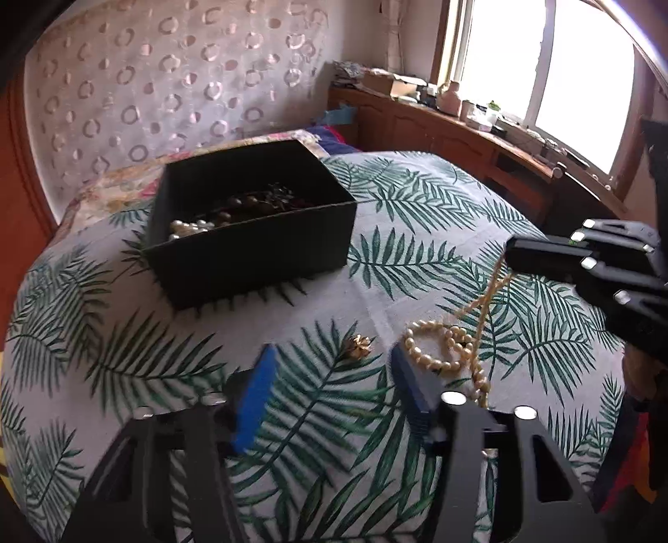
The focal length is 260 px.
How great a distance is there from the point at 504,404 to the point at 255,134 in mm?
2181

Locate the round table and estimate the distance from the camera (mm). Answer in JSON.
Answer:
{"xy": [418, 209], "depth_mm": 257}

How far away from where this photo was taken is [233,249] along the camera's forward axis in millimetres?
133

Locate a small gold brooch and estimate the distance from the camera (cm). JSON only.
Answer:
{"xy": [360, 346], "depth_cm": 14.3}

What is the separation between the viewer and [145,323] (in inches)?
5.48

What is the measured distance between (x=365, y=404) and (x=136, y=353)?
14.5 cm

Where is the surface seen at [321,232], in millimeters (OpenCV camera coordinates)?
(-7, -31, 152)

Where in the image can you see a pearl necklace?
[447,347]

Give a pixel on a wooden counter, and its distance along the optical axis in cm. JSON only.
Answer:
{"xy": [480, 138], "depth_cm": 96.4}

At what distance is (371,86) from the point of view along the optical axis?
139.8cm

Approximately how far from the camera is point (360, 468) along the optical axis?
10.2 cm

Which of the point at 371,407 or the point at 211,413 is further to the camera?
the point at 371,407

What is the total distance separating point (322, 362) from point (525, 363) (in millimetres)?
150

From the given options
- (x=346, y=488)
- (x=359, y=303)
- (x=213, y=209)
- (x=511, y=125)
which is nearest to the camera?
(x=346, y=488)

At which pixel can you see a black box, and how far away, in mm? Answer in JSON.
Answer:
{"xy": [251, 234], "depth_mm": 132}

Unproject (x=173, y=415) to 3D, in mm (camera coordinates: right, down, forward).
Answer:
(-53, 43, 64)

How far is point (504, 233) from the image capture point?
255 mm

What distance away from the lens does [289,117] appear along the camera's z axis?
5.721ft

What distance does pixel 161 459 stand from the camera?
0.049 meters

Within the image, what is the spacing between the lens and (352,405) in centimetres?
12.5

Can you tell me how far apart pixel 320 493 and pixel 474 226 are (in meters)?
0.282
